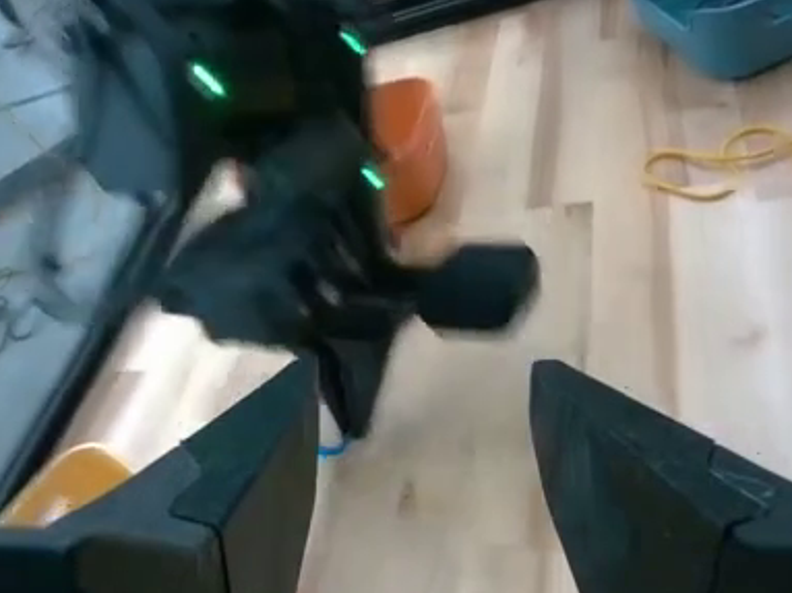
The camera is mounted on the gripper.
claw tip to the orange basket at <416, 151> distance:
0.348 meters
